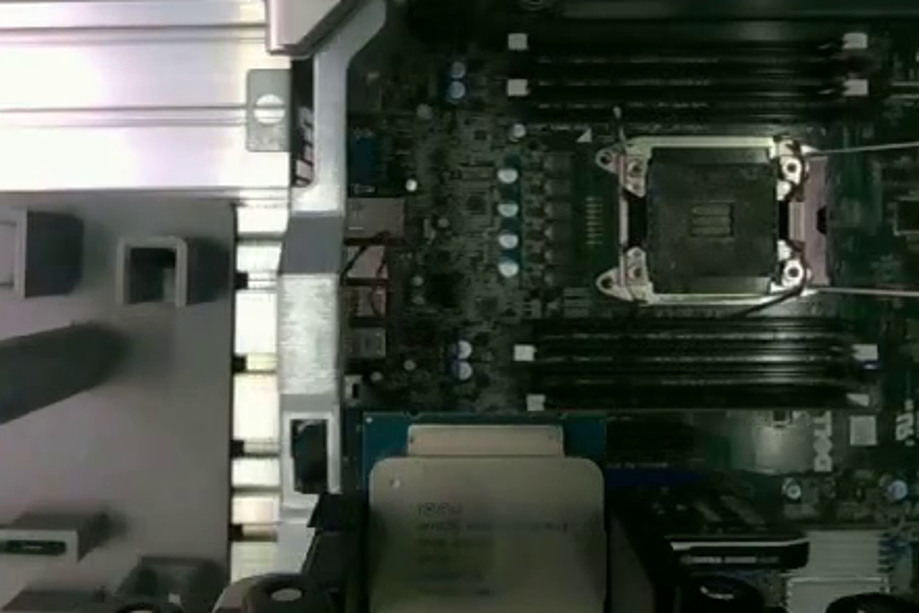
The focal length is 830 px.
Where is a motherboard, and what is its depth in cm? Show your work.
Position in the image: (728, 238)
Edge pixels: (680, 535), (699, 21)
Apparent size = sqrt((699 - 680)^2 + (535 - 21)^2) = 514 px
Actual size ≈ 22.1 cm
Depth = focal length * actual size / apparent size = 830 * 22.1 / 514 = 35.7 cm
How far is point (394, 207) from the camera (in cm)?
34.6
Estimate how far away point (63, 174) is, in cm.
39.4
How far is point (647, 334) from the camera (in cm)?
37.1
